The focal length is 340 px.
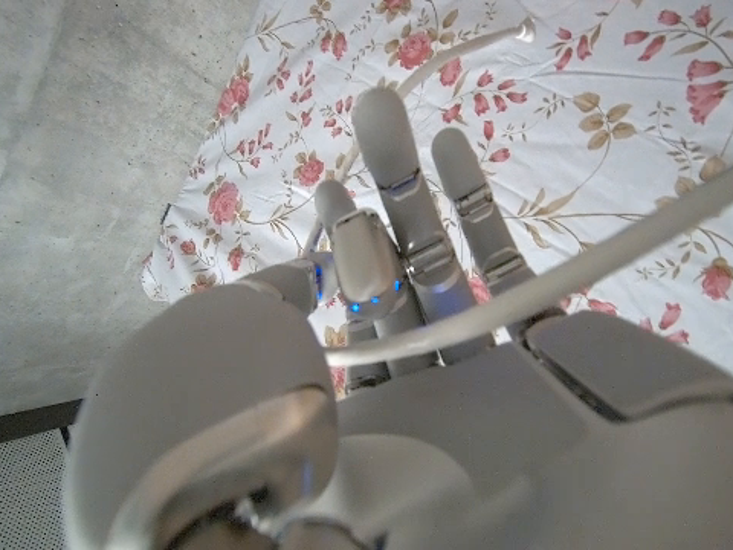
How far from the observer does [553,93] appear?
0.38m

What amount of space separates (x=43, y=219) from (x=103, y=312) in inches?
12.09

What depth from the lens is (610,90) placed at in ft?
1.16

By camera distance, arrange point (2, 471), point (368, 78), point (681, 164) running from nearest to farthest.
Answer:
point (681, 164)
point (368, 78)
point (2, 471)

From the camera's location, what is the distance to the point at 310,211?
0.54 meters

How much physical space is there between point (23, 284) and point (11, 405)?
0.41 meters

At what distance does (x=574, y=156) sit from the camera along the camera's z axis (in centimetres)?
36.4

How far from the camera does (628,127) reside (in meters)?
0.34

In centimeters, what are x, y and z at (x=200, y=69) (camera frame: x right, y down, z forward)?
(-35.1, -40.1, 75.1)

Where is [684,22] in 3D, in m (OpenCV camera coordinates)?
(0.313, -0.227, 0.330)

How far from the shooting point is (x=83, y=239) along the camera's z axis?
818 millimetres

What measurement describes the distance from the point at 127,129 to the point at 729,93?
944 millimetres

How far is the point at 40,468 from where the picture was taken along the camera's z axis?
958mm

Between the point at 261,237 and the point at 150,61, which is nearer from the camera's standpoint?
the point at 261,237

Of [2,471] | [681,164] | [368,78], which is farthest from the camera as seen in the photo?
[2,471]

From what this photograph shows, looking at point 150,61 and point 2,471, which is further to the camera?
point 2,471

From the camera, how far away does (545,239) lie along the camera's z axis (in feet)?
1.20

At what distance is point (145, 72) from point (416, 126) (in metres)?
0.58

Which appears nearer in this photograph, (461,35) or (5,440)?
(461,35)

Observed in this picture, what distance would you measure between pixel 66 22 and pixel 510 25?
69.9 cm

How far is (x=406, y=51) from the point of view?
485 millimetres

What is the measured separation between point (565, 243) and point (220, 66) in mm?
778

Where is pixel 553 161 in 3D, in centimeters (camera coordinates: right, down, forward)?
(20.9, -11.6, 37.4)
